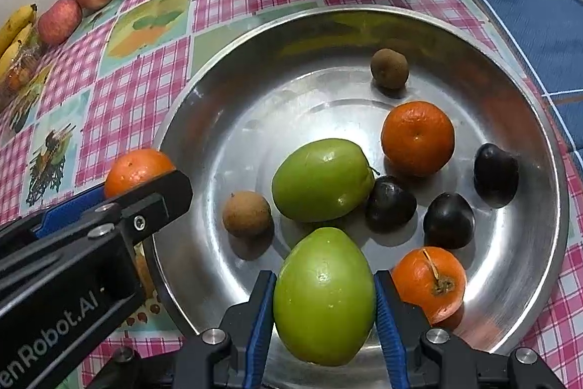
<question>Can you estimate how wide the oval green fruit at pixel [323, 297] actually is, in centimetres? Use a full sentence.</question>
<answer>The real-world width of the oval green fruit at pixel [323, 297] is close to 3.4 cm.</answer>
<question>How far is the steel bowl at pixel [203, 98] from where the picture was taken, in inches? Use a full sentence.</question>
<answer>The estimated depth of the steel bowl at pixel [203, 98] from the camera is 6.9 in.</answer>
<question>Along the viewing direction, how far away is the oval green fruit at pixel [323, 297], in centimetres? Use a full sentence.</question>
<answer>Measured from the camera, the oval green fruit at pixel [323, 297] is 9.1 cm away.</answer>
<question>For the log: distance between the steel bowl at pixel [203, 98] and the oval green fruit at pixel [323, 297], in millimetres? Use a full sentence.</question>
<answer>The actual distance between the steel bowl at pixel [203, 98] and the oval green fruit at pixel [323, 297] is close to 148 mm.</answer>
